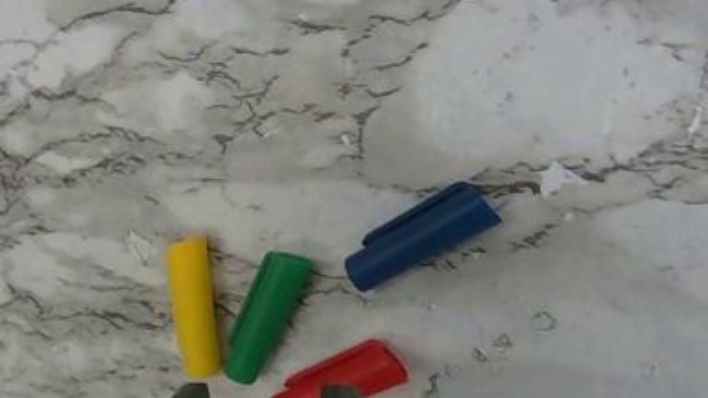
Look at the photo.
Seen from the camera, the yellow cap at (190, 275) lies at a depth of 21.1 cm.
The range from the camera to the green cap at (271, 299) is 20.5 cm.
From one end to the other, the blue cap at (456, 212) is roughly 4.0 cm.
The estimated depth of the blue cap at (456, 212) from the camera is 18.3 cm.
